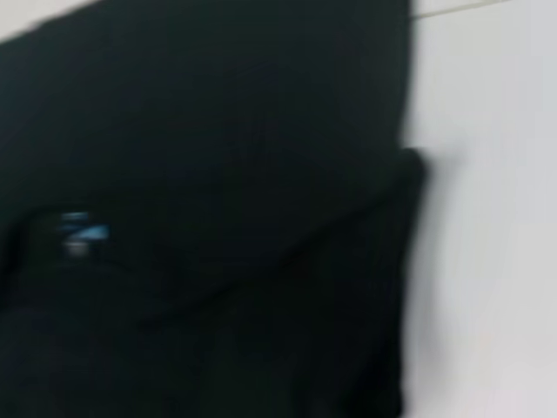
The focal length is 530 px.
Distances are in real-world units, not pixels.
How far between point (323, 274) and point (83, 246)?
0.662ft

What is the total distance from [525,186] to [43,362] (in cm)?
34.3

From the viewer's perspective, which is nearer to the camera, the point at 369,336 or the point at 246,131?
the point at 369,336

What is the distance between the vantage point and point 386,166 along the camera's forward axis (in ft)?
1.047

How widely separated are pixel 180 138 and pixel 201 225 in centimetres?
7.9

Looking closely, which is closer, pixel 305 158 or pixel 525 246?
pixel 525 246

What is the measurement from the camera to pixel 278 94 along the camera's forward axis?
378 millimetres

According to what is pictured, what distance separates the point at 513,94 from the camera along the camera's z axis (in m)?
0.302

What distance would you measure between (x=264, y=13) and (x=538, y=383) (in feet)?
1.039

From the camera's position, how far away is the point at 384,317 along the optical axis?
28.8cm

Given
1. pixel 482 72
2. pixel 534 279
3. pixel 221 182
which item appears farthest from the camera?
pixel 221 182

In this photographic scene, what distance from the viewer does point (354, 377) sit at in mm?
285

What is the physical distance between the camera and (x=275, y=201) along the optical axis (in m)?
0.347

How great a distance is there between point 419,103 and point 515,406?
6.98 inches

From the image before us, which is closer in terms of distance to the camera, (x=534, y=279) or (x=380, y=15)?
(x=534, y=279)

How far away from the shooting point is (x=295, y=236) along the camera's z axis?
13.01 inches

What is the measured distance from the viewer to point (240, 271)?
1.114ft

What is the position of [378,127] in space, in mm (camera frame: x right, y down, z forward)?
(59, -52, 332)

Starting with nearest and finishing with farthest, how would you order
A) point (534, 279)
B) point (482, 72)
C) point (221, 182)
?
1. point (534, 279)
2. point (482, 72)
3. point (221, 182)

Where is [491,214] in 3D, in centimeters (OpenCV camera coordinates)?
(11.1, 0.2, 28.3)

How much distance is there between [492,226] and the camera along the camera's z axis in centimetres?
28.1

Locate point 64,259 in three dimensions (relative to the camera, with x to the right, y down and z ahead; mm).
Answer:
(-171, 38, 415)
